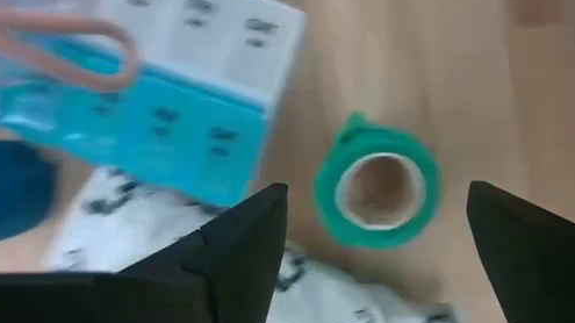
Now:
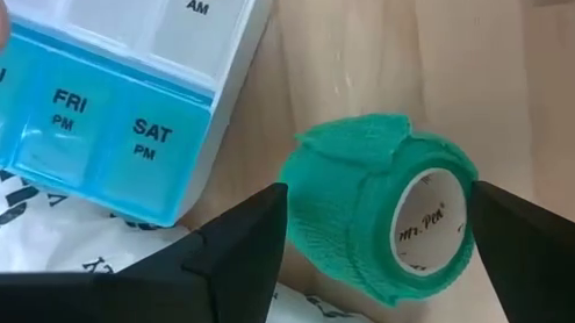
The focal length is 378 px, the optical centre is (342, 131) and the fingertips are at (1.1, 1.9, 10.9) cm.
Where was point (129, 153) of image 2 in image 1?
[206, 153]
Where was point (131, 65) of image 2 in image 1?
[207, 87]
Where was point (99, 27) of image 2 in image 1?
[184, 60]
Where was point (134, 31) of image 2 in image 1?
[209, 62]
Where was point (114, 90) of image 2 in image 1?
[194, 105]
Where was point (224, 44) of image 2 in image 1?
[274, 68]
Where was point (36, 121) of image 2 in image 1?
[139, 131]
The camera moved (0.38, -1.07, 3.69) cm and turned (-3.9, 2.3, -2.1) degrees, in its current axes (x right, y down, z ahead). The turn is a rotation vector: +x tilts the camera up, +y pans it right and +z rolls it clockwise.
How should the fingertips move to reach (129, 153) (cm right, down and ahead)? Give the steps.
Match in image 1: (206, 153)
Lens distortion: small
Corrected for the turn = (206, 153) rotated by (3.9, -2.3, 2.1) degrees = (189, 122)
Disparity in x = 189 - 129 = 60 px
Pixels from centre = 189 - 342 = -153 px
Depth = (focal length × move right - pixels from centre × move ahead) / disparity = (378 × 0.38 - (-153) × 3.69) / 60 = (143.64 - (-564.57)) / 60 = 708.21 / 60 = 11.8 cm
Right of the camera = (x - centre x) × depth / focal length = (129 - 342) × 11.8 / 378 = -6.6 cm
Down from the camera = (y - centre y) × depth / focal length = (153 - 131) × 11.8 / 378 = 0.7 cm
Offset = (right, down, depth) - fingertips = (-6.6, 0.7, 11.8) - (1.1, 1.9, 10.9) = (-7.7, -1.2, 0.9) cm
Is that point where the fingertips would close? no
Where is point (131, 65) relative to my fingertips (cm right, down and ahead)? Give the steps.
Match in image 1: (207, 87)
Lens distortion: small
Corrected for the turn = (207, 87) rotated by (3.9, -2.3, 2.1) degrees = (190, 54)
Disparity in x = 190 - 131 = 59 px
Pixels from centre = 190 - 342 = -152 px
Depth = (focal length × move right - pixels from centre × move ahead) / disparity = (378 × 0.38 - (-152) × 3.69) / 59 = (143.64 - (-560.88)) / 59 = 704.52 / 59 = 11.9 cm
Right of the camera = (x - centre x) × depth / focal length = (131 - 342) × 11.9 / 378 = -6.6 cm
Down from the camera = (y - centre y) × depth / focal length = (65 - 131) × 11.9 / 378 = -2.1 cm
Offset = (right, down, depth) - fingertips = (-6.6, -2.1, 11.9) - (1.1, 1.9, 10.9) = (-7.7, -4.0, 1.0) cm
Is that point where the fingertips would close? no
